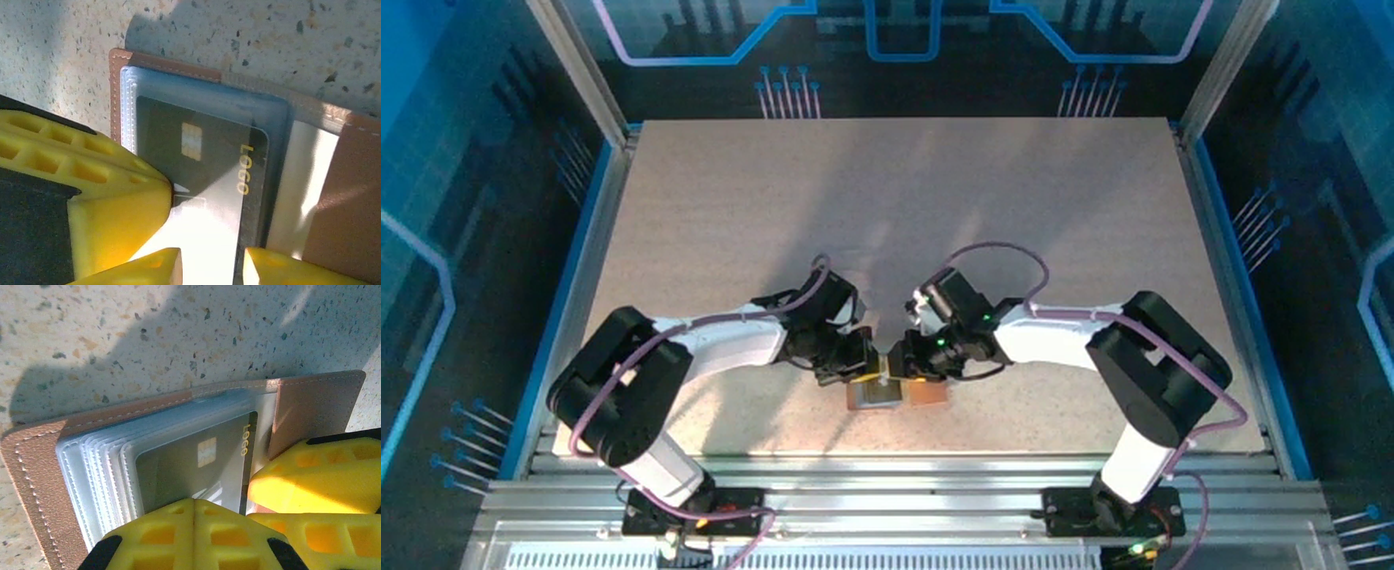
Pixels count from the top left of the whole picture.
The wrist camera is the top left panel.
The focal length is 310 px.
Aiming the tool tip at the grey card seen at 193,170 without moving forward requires 0.007 m left and 0.021 m up.
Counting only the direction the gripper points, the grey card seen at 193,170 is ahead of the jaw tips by 0.019 m.
